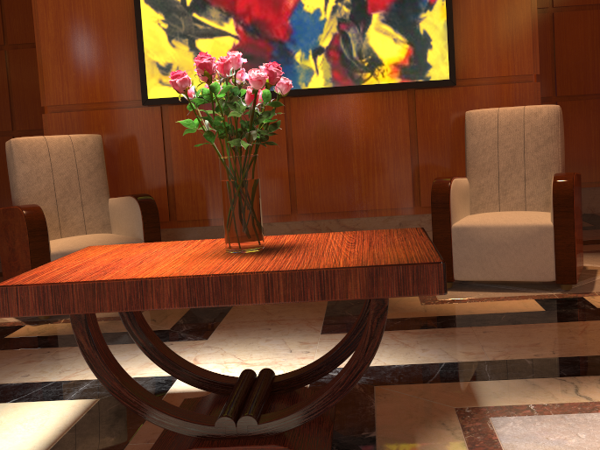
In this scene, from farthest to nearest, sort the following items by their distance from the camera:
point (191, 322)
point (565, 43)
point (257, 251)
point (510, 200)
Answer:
1. point (565, 43)
2. point (510, 200)
3. point (191, 322)
4. point (257, 251)

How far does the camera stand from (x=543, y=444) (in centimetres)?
209

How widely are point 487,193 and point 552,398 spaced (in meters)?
2.11

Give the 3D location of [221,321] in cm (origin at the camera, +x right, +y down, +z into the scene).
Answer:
(-38, 47, 380)

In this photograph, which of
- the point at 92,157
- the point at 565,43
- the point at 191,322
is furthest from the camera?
the point at 565,43

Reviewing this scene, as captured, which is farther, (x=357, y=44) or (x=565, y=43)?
(x=565, y=43)

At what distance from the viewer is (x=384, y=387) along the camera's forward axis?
2.66 m

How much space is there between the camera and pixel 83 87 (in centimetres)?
507

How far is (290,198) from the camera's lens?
506 centimetres

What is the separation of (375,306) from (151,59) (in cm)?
332

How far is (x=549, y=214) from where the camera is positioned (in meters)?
4.13

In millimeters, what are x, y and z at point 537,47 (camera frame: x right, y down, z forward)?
(1505, -1124, 4828)

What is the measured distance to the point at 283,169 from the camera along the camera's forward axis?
5.02 metres

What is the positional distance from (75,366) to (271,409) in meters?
1.15

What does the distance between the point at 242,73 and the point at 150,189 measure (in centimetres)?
285

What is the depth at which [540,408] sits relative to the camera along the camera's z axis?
2354 millimetres

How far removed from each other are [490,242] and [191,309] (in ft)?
5.28

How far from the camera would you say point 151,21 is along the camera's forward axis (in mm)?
4916

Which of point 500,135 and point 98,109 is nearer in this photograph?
point 500,135

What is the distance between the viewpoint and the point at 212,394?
2625 millimetres

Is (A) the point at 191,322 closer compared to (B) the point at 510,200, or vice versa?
(A) the point at 191,322

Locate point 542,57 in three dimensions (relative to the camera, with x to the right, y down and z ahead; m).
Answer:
(2.20, -1.52, 6.90)

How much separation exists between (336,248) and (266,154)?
2.80 meters
